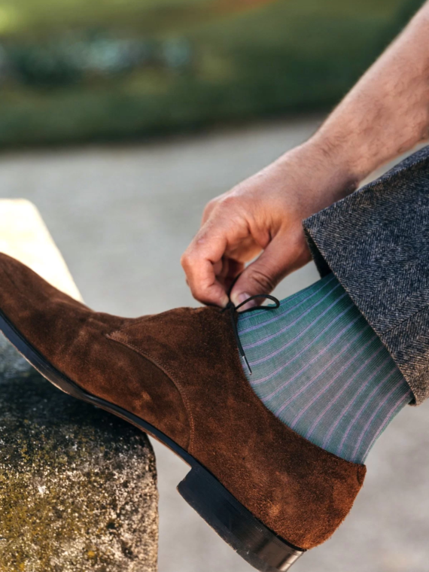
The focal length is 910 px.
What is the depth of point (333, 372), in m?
0.590
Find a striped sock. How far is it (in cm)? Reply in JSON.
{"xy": [324, 369], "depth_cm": 59.1}
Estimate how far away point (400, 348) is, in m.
0.553
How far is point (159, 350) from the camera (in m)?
0.598
